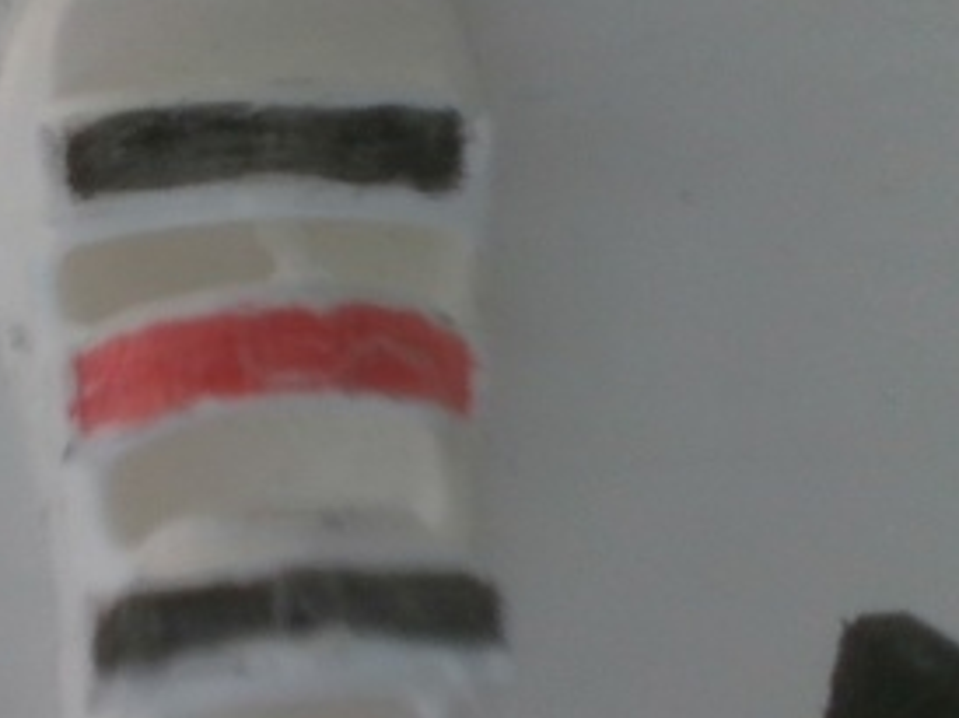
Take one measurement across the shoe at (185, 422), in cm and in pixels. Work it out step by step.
Real size ~ 4.5 cm
Edges: (29, 428), (477, 412)
Size in the image = sqrt((477 - 29)**2 + (428 - 412)**2) = 448 px
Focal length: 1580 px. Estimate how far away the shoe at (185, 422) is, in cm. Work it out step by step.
Depth = focal length * real size / size in the image = 1580 * 4.5 / 448 = 15.9 cm
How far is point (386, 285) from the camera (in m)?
0.152
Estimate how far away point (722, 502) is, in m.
0.212
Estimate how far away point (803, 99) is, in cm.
19.9
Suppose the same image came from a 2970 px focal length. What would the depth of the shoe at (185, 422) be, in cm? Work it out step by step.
Depth = focal length * real size / size in the image = 2970 * 4.5 / 448 = 29.8 cm
